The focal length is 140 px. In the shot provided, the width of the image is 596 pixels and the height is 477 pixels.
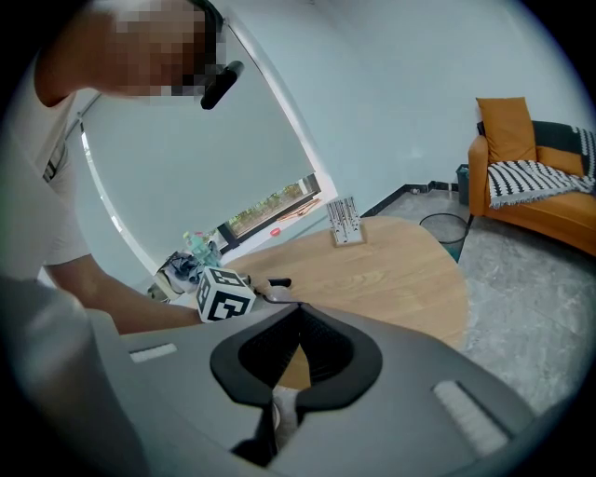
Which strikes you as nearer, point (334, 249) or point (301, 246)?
point (334, 249)

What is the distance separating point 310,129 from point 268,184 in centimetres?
51.3

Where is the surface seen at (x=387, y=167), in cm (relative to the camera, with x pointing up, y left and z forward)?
(68.3, -89.6, 120.9)

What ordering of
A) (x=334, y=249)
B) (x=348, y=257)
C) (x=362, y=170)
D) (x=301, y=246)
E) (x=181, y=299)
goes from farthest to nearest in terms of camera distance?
(x=362, y=170), (x=181, y=299), (x=301, y=246), (x=334, y=249), (x=348, y=257)

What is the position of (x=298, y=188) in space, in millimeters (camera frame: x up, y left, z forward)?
(476, 13, 1416)

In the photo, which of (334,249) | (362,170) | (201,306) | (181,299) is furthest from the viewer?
(362,170)

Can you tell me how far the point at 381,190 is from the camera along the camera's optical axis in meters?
1.250

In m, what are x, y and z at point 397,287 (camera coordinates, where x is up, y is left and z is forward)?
(-0.104, -0.191, 0.232)

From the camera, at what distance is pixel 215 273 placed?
20.1cm

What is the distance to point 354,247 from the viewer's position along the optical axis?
38.9cm

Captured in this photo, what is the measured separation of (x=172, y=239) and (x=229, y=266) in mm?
692

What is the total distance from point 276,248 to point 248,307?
0.433 metres

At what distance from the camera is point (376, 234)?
38.7 centimetres

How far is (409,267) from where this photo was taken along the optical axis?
25.1 centimetres

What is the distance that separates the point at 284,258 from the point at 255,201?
0.693 metres

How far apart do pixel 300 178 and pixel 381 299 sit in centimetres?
105.0

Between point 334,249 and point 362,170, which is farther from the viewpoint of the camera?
point 362,170

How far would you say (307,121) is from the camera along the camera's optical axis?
2.763 ft

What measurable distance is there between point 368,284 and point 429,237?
0.685ft

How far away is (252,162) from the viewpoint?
3.132 ft

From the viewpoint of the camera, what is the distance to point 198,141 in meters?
0.781

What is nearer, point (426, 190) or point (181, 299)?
point (181, 299)

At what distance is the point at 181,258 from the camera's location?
78.0 centimetres
